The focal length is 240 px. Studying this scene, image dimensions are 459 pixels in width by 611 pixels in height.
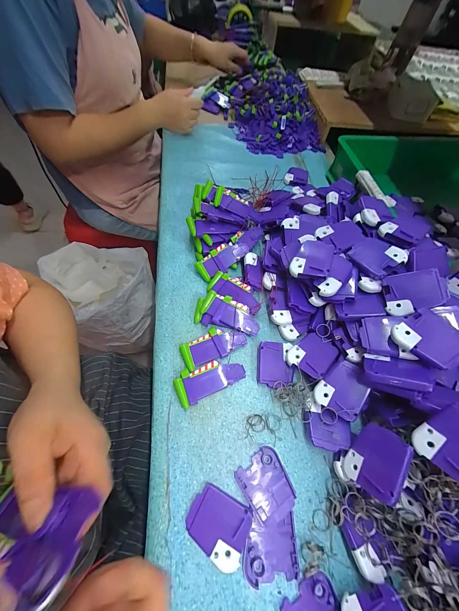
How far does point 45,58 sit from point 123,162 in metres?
0.220

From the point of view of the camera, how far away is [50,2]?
41.4 centimetres

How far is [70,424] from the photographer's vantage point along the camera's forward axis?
192 millimetres

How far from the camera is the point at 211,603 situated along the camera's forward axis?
217mm

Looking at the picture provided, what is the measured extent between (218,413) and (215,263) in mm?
227

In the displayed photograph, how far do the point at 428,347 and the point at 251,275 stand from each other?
0.768 feet

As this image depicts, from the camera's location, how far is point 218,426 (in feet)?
0.952

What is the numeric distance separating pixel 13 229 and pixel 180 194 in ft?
4.709

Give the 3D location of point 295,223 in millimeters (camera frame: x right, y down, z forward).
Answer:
(103, -128, 370)

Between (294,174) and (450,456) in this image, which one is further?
(294,174)

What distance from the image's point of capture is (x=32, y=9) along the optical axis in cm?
40.0

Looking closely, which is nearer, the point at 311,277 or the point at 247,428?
the point at 247,428

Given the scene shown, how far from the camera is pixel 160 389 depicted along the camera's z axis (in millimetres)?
307

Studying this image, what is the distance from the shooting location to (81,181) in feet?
2.076

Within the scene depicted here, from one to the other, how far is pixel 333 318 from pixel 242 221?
0.726 feet

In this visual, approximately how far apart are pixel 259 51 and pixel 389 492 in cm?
117.4

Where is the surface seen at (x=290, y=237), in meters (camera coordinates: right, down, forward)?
(0.091, -0.103, 0.356)

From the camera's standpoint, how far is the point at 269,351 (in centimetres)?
32.9

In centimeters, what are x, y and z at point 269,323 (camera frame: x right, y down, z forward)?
(6.1, 2.8, 36.2)

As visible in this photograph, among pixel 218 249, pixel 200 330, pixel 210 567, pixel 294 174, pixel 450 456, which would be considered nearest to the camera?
pixel 450 456

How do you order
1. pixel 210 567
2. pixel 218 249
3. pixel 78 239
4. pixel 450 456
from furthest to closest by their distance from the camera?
1. pixel 78 239
2. pixel 218 249
3. pixel 210 567
4. pixel 450 456

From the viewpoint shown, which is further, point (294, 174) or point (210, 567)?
point (294, 174)

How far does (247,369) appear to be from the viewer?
32.7 centimetres
